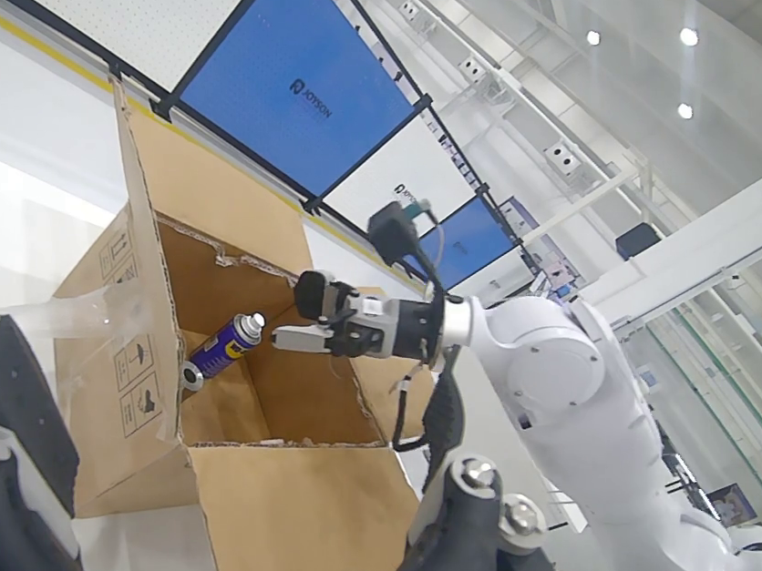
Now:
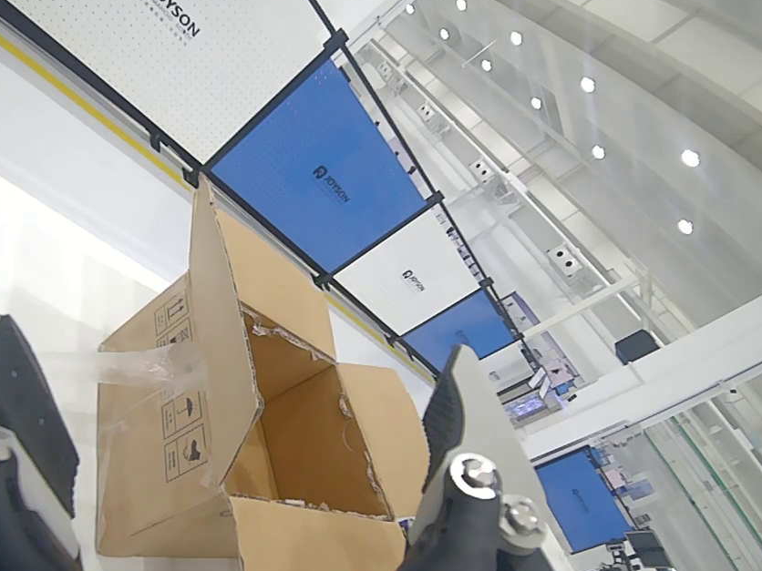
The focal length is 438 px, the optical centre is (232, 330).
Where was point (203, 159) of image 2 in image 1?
[170, 87]
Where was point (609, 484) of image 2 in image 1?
hidden
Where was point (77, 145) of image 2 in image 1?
[30, 86]
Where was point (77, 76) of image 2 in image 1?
[20, 8]
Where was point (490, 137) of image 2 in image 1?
[480, 31]
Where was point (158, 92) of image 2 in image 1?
[110, 15]
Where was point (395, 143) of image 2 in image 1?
[378, 48]
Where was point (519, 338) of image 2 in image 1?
[518, 243]
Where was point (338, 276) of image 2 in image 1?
[327, 199]
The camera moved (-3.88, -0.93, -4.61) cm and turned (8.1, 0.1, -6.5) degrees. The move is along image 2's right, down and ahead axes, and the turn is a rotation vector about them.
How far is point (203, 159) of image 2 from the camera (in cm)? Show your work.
In image 1: (170, 87)
Lens distortion: small
With the camera's turn undone = (170, 87) rotated by (-8.1, -0.1, 6.5) degrees = (196, 157)
Parallax in x = 196 - 203 = -7 px, too small to triangulate
Depth: about 270.8 cm
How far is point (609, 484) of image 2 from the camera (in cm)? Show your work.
In image 1: hidden, so can't triangulate
Depth: about 492.1 cm
